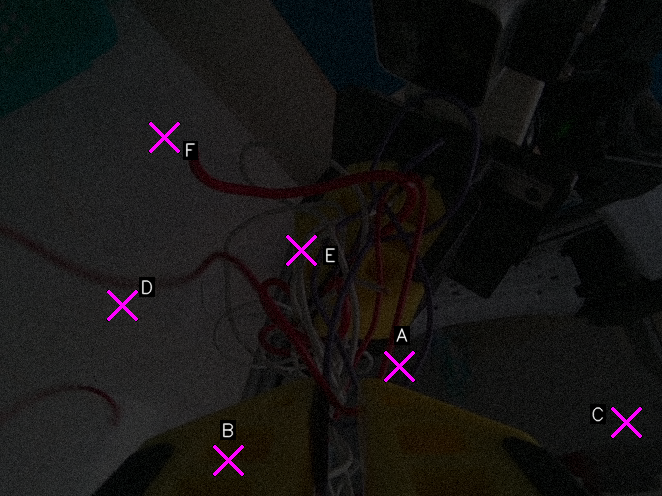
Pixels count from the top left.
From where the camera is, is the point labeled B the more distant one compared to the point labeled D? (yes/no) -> No
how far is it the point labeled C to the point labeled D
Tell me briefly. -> Around 1285 mm.
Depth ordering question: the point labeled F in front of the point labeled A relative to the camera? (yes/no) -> Yes
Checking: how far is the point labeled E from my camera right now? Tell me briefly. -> 135 mm from the camera.
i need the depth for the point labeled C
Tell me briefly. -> I'd say 1082 mm.
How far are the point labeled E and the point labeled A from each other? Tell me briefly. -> Estimated: 631 mm.
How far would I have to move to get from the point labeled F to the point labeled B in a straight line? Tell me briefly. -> That's roughly 477 mm.
